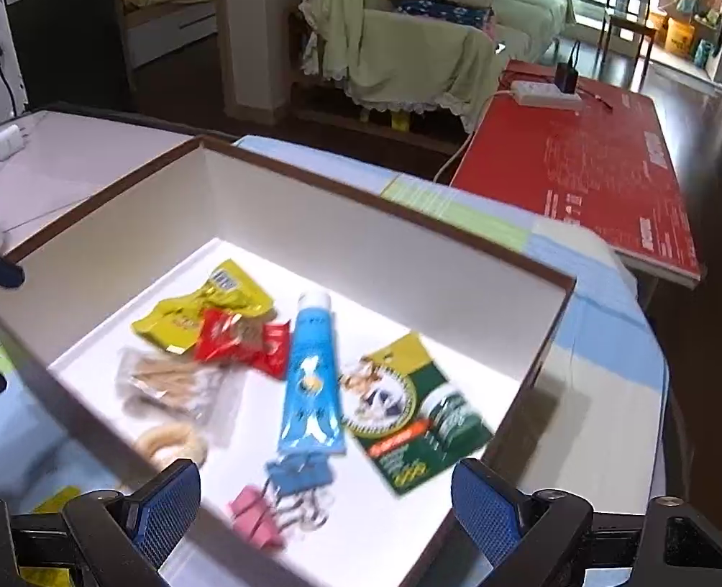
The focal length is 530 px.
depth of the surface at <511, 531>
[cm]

9.6 cm

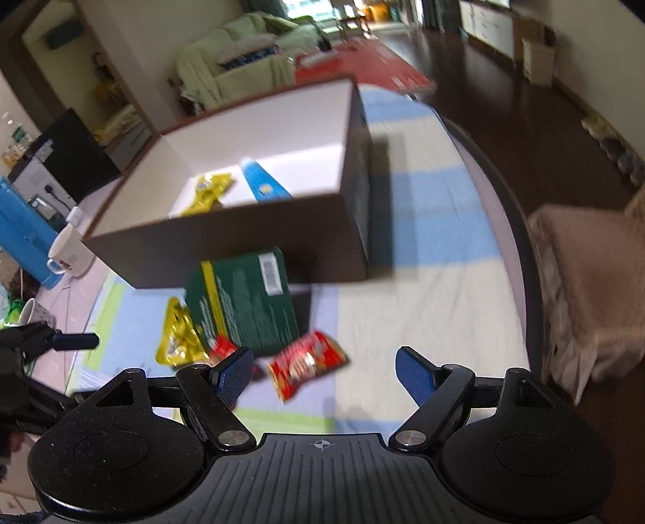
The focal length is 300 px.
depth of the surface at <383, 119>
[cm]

47.5 cm

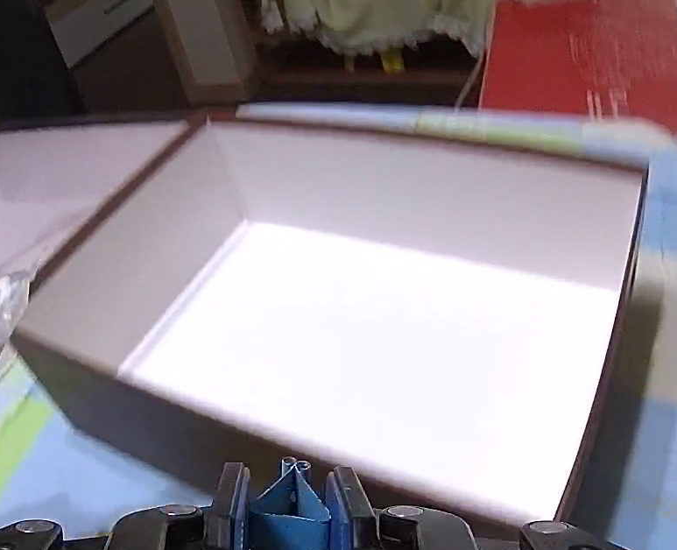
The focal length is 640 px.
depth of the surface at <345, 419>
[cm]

42.4 cm

